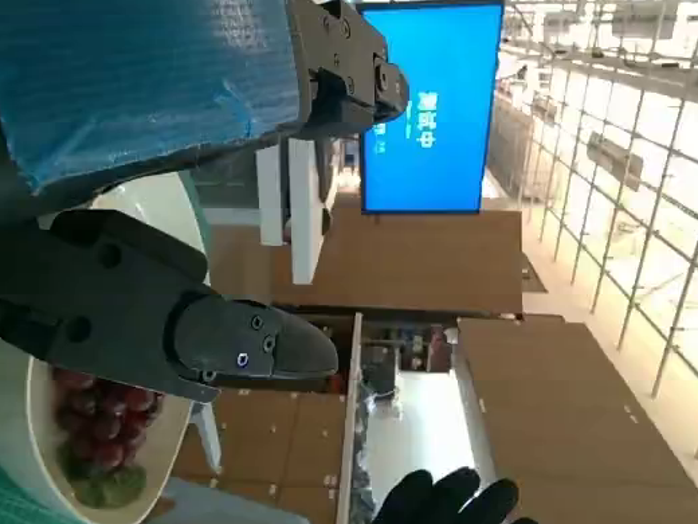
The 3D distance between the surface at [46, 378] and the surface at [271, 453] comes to two hundred three centimetres.
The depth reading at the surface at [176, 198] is forty-one centimetres.
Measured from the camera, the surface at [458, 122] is one hundred thirty-four centimetres away.
